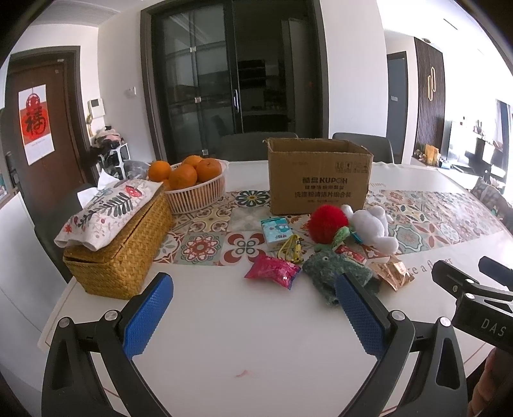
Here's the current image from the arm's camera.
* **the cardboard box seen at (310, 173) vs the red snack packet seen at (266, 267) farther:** The cardboard box.
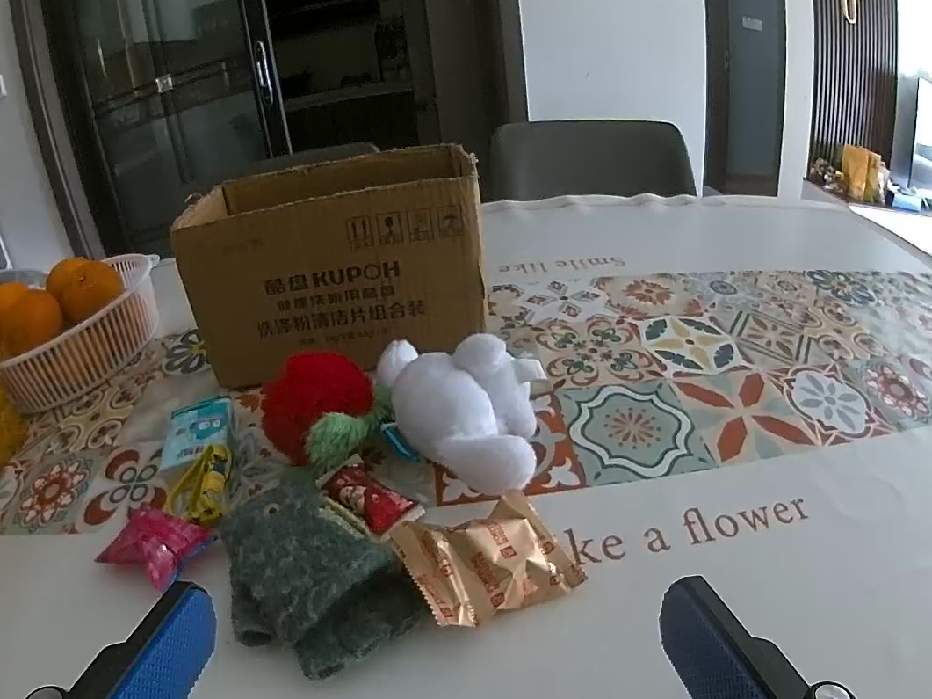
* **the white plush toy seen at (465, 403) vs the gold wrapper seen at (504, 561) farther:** The white plush toy.
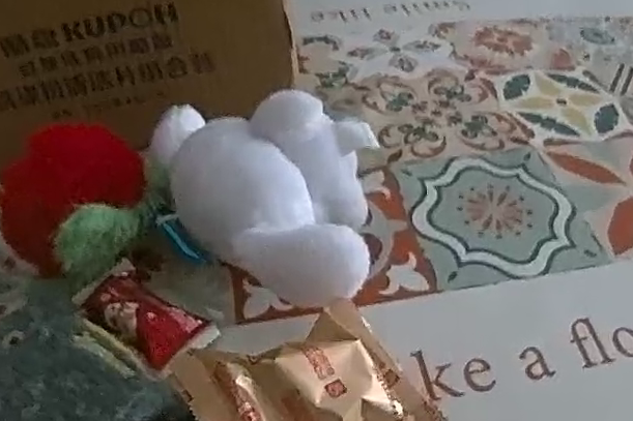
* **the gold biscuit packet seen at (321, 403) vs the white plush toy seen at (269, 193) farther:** The white plush toy.
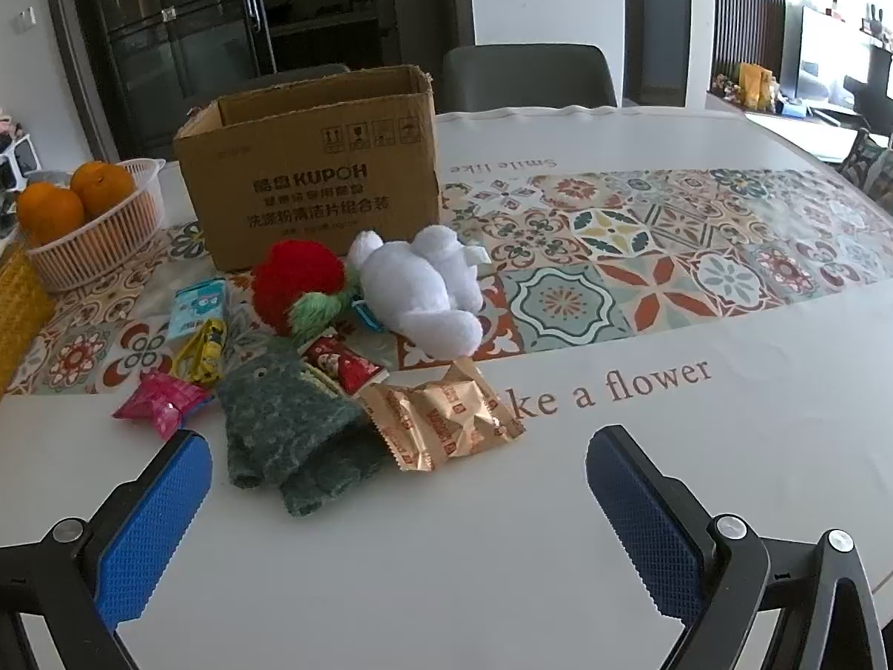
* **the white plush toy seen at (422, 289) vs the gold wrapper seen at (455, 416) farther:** The white plush toy.
